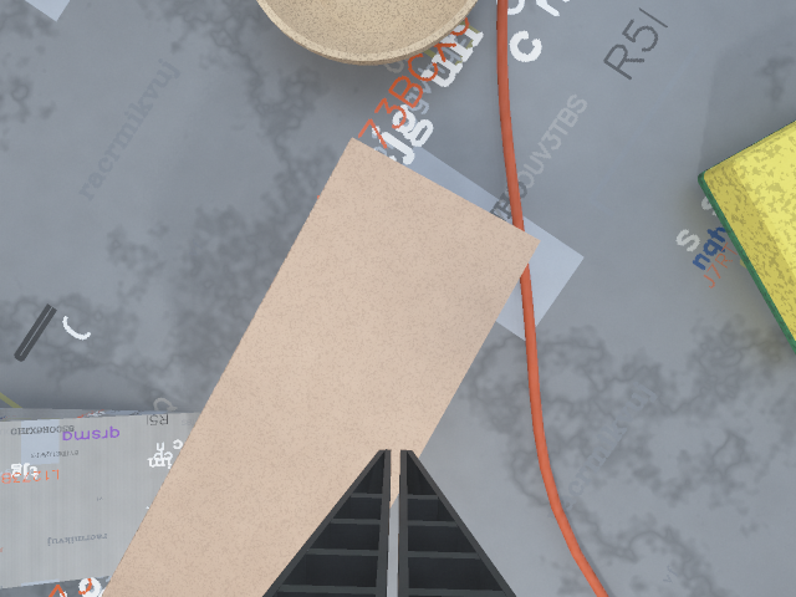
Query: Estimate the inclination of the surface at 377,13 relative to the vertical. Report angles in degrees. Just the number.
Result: 90
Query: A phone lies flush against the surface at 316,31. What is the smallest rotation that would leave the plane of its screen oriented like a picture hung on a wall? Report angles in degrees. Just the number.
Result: 44
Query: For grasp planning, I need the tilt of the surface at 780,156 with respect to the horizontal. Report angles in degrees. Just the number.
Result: 0
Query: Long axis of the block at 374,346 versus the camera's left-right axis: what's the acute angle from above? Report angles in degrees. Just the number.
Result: 61
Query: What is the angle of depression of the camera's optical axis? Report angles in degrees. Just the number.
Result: 87
